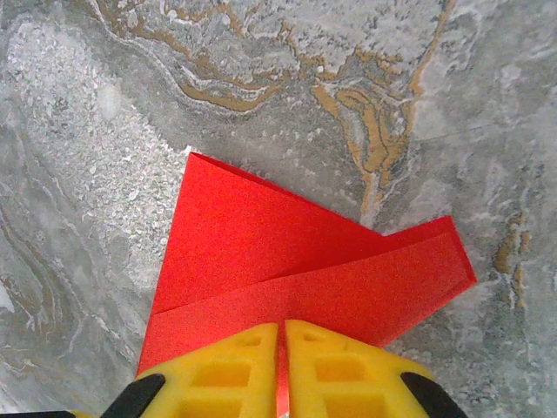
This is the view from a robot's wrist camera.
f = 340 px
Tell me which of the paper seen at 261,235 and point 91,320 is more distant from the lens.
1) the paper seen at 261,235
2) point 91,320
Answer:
2
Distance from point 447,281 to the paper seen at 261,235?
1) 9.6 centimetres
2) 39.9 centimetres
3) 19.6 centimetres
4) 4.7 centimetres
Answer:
4
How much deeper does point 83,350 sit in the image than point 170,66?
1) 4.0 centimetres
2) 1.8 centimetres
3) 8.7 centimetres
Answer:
1
